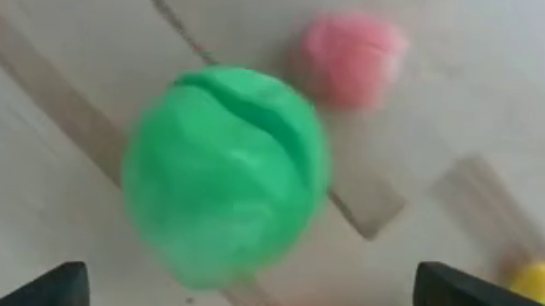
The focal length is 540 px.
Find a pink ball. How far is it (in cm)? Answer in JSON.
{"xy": [350, 58], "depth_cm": 13.4}
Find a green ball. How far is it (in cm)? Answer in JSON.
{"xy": [225, 172], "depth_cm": 11.4}
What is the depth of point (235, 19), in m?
0.15
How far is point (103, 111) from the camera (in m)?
0.15
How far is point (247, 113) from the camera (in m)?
0.12
